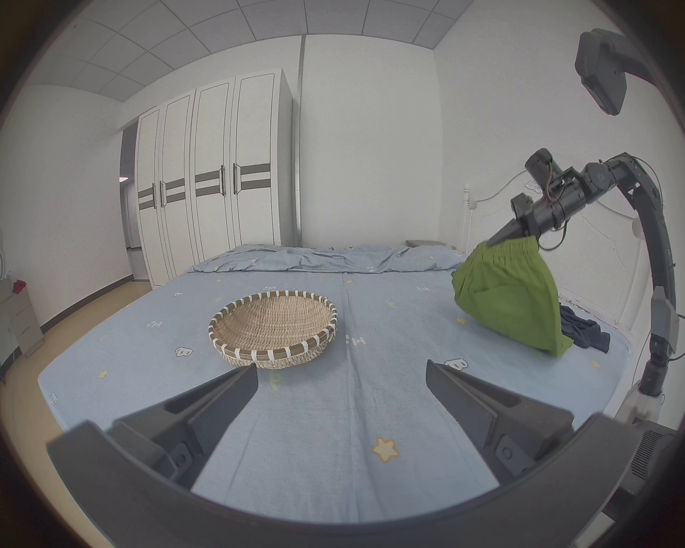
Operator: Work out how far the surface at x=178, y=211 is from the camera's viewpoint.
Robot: 124 cm
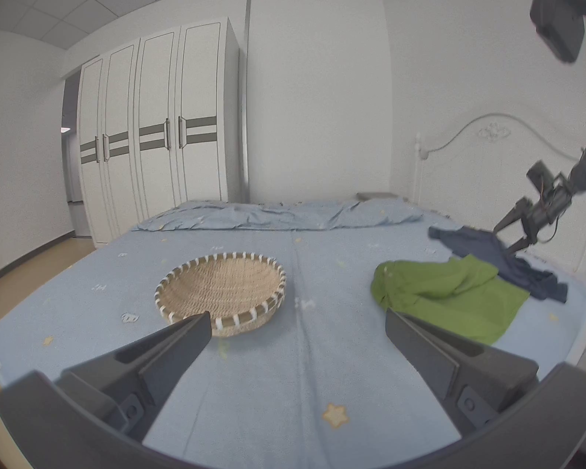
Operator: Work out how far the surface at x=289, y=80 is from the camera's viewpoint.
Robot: 153 cm
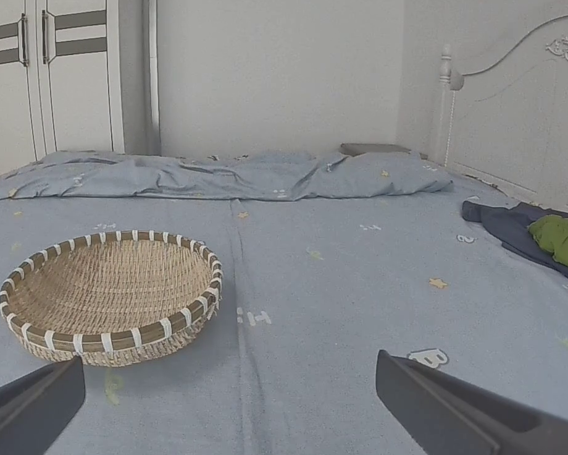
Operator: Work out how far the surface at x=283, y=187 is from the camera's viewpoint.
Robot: 92 cm
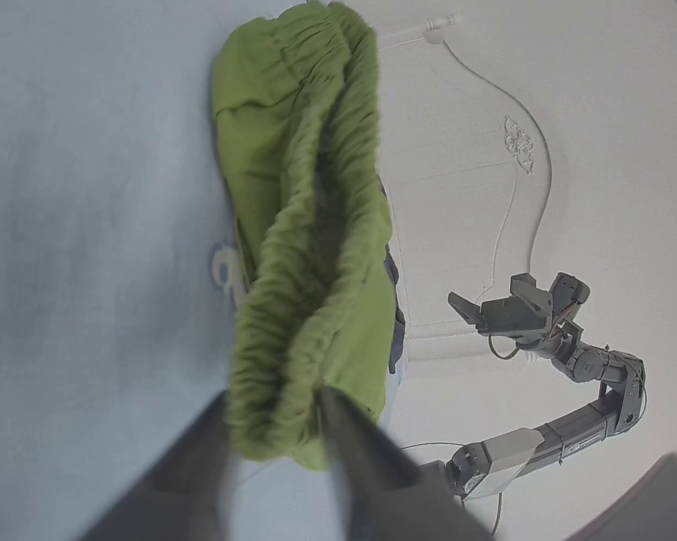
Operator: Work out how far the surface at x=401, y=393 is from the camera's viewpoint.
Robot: 92 cm
